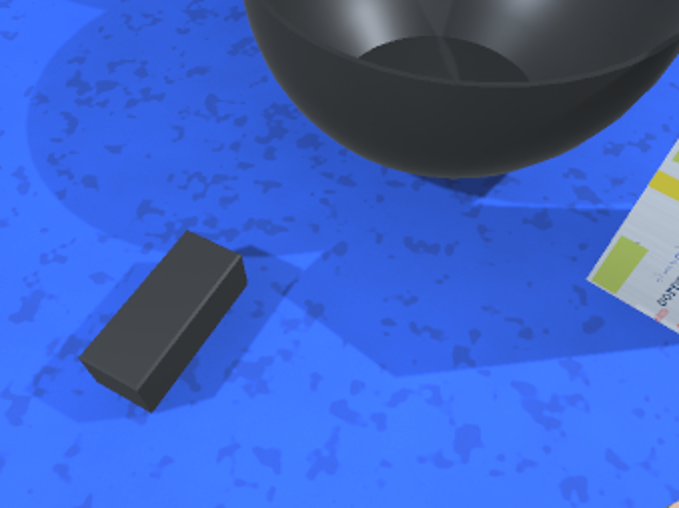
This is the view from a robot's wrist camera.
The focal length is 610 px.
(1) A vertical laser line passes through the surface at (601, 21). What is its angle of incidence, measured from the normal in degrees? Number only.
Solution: 58
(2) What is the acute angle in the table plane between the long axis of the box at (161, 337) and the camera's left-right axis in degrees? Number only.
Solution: 62
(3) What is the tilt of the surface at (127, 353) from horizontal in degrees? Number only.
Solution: 0
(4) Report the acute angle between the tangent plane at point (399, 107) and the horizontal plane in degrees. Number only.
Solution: 85
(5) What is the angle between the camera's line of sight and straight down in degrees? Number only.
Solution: 36
